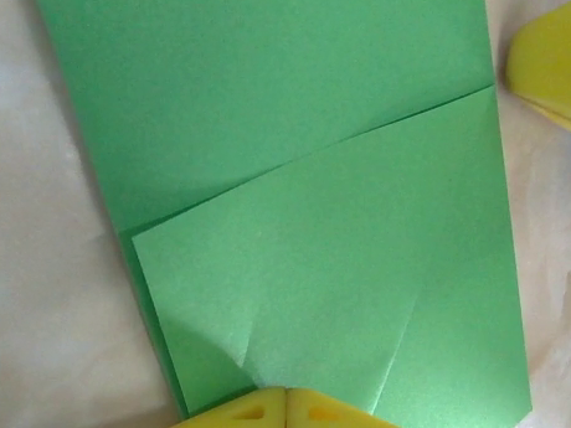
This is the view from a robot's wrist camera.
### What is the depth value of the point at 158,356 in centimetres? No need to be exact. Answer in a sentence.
From where the picture was taken, the point at 158,356 is about 8cm away.

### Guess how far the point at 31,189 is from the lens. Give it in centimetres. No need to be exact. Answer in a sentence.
The estimated depth of the point at 31,189 from the camera is 7cm.

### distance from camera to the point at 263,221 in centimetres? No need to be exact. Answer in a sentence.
Along the camera's viewing axis, the point at 263,221 is 9cm out.

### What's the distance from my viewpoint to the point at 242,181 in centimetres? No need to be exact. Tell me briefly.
The camera depth at the point at 242,181 is 8cm.

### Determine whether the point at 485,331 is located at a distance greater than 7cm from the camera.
yes

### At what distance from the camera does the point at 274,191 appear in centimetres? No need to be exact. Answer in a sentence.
The camera sees the point at 274,191 at a depth of 9cm.

